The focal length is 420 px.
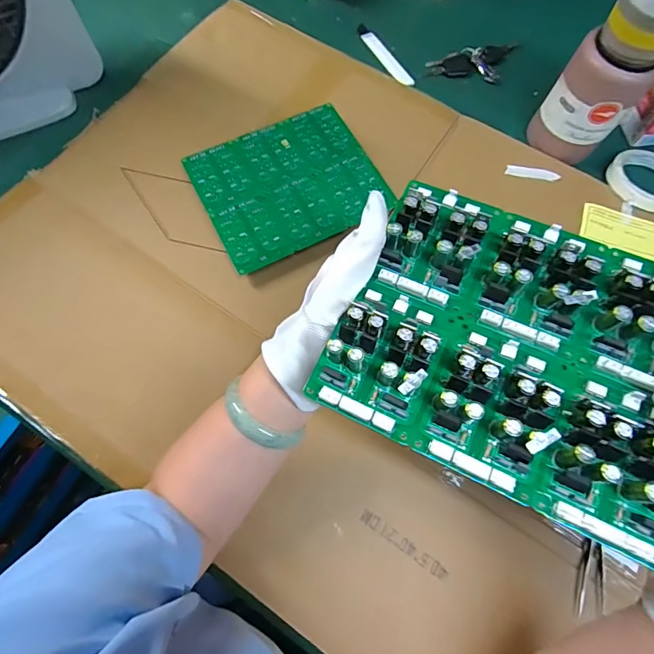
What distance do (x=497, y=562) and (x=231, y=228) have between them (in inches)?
16.96

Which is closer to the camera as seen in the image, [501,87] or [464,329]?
[464,329]

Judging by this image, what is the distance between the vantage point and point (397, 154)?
0.563 metres

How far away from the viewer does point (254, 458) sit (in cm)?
31.8

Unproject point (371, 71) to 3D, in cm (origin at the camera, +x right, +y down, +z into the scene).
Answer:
(6.3, -36.3, 58.1)

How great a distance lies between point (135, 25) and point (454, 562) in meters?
0.820

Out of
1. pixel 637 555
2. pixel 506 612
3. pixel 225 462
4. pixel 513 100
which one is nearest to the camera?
pixel 637 555

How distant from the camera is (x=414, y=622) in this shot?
383 millimetres

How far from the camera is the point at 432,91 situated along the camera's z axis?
583 millimetres

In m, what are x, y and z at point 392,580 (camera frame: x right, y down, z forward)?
(0.059, 0.231, 0.393)

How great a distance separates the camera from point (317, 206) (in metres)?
0.485

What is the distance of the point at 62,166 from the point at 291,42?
35.7cm

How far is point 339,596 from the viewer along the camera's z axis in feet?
1.267

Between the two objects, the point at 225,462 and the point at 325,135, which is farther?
the point at 325,135

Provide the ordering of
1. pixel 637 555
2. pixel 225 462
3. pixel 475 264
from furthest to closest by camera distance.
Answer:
pixel 225 462
pixel 475 264
pixel 637 555

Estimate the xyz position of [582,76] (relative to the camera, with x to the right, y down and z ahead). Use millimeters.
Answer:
(282, -278, 461)

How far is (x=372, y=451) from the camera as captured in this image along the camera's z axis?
0.416m

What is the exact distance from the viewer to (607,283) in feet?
0.891

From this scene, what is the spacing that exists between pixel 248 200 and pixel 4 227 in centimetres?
28.5

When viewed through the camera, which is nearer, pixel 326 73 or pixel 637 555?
pixel 637 555

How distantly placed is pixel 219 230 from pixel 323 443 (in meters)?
0.260

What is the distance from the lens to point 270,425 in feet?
1.020

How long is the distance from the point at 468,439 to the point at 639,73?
45.0cm
